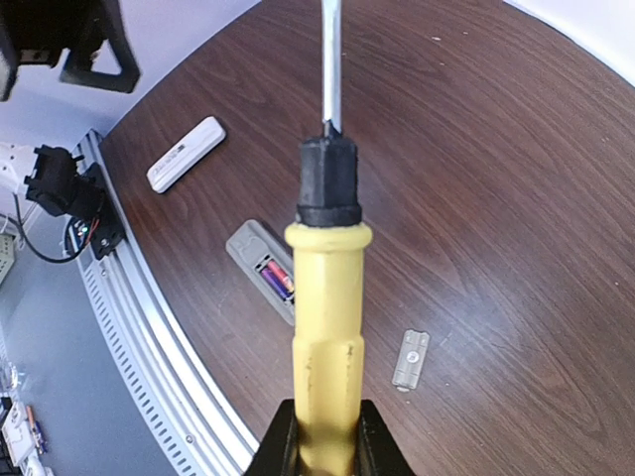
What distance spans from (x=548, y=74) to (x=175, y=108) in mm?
586

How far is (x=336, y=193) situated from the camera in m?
0.068

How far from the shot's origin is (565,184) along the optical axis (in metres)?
0.316

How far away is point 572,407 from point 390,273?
250 mm

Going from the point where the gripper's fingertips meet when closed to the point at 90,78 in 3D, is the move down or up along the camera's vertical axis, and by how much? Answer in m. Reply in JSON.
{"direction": "up", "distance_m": 0.153}

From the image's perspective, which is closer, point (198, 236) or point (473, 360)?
point (473, 360)

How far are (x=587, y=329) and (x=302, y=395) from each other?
0.347m

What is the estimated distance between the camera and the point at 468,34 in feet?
1.349

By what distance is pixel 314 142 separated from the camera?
68mm

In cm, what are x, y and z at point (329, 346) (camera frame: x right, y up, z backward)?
(0.2, -2.4, -7.1)

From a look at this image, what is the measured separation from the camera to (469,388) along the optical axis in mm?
285

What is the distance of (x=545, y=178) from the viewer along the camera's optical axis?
1.064 ft

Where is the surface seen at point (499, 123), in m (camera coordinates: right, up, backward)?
(0.217, 0.138, -0.358)

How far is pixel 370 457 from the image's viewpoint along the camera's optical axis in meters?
0.061

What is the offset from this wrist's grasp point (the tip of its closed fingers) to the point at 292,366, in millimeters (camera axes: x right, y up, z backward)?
(-33, -83, -244)

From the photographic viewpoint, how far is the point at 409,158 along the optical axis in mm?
373

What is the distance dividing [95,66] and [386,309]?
25.18 inches

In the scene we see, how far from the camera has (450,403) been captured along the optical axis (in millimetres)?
285

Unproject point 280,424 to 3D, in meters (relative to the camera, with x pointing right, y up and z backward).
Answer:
(-0.010, -0.046, -0.072)

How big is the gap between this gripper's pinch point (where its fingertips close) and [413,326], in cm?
24.5

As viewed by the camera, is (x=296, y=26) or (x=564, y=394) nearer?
(x=564, y=394)

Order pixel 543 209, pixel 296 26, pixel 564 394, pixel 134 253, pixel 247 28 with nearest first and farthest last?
pixel 564 394 < pixel 543 209 < pixel 134 253 < pixel 296 26 < pixel 247 28

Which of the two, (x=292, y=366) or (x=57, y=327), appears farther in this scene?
(x=57, y=327)

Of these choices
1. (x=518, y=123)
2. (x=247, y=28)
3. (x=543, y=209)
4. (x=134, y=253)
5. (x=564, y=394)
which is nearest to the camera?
(x=564, y=394)

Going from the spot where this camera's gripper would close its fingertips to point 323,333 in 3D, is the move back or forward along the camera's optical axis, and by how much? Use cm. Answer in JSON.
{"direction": "back", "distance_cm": 2.2}

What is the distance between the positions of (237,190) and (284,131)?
0.100m

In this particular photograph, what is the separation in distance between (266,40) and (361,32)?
0.541 feet
